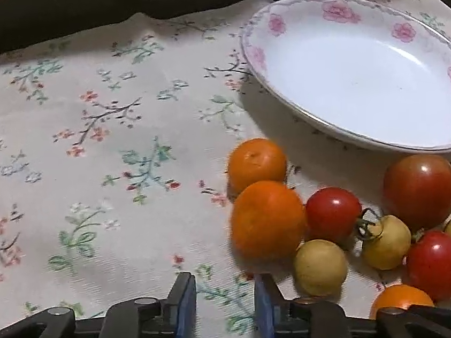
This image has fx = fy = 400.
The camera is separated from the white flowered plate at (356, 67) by 11 in.
